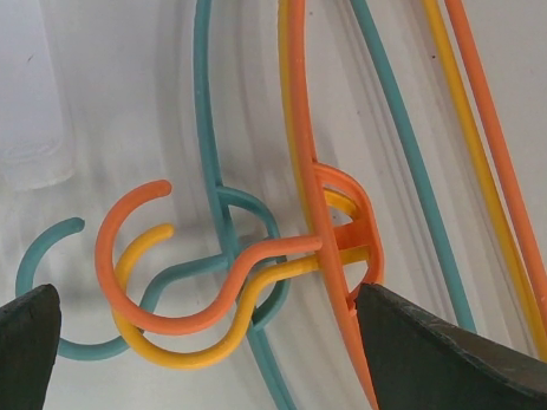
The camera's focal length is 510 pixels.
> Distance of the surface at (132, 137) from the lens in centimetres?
23.9
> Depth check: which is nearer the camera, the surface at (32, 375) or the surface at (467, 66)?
surface at (32, 375)
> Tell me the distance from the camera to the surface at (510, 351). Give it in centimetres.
9.5
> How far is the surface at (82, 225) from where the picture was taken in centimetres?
22.6
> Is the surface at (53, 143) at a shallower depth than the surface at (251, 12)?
yes
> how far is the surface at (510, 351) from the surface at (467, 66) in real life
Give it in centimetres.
20.0
